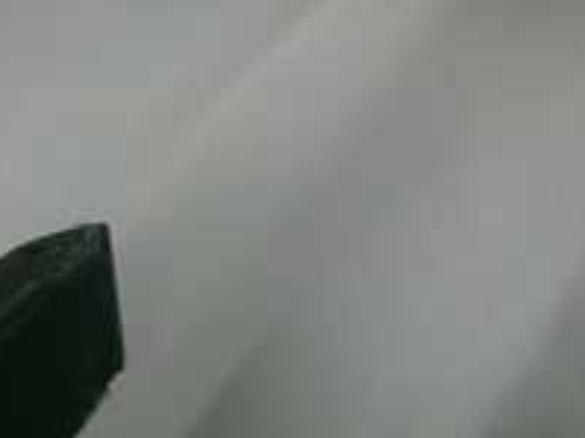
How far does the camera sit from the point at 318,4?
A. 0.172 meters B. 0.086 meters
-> A
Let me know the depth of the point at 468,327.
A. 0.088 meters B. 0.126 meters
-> B
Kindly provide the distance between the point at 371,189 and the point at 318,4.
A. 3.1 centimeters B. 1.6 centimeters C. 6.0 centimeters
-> C
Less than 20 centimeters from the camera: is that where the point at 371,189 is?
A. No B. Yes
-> B
